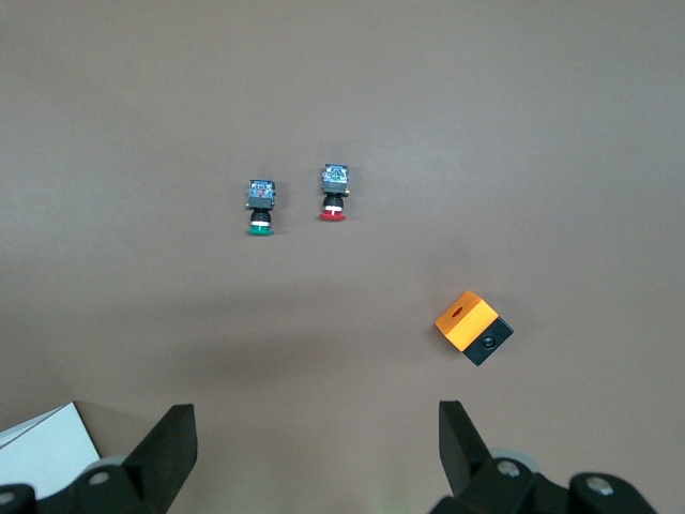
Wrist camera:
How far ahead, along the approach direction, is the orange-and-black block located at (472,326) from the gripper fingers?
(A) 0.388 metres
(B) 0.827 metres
(A)
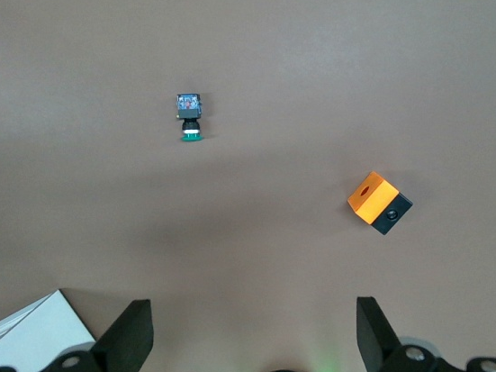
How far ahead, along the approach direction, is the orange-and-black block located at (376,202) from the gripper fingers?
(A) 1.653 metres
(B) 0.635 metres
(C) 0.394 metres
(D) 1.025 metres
(C)
